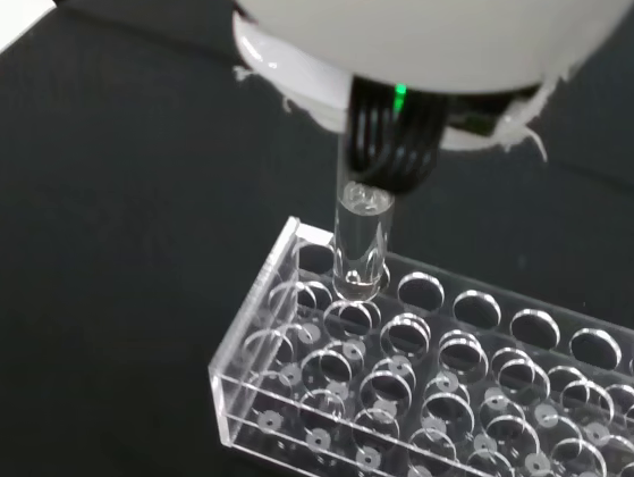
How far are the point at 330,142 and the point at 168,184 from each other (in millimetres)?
102

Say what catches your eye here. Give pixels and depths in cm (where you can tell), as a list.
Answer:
- test tube (362, 245)
- rack (444, 383): 32.3 cm

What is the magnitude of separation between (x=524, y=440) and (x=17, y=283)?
10.21 inches

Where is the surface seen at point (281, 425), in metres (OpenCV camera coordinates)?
(-0.016, 0.084, 0.314)

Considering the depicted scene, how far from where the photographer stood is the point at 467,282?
0.972 feet

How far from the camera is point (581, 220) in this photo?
400 mm

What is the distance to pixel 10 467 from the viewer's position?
0.303m

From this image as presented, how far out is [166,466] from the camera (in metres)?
0.306

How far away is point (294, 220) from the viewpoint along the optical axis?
0.307m

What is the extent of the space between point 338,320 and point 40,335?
0.145 m

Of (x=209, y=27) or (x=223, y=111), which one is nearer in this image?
(x=223, y=111)

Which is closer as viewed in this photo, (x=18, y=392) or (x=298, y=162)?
(x=18, y=392)

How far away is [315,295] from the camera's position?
34.9cm

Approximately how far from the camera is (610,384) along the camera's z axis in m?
0.320

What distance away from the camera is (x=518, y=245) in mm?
388

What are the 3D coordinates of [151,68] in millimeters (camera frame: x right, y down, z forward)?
(-110, -113, 466)

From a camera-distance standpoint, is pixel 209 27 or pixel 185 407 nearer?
pixel 185 407

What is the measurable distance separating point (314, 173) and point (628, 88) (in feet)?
0.761
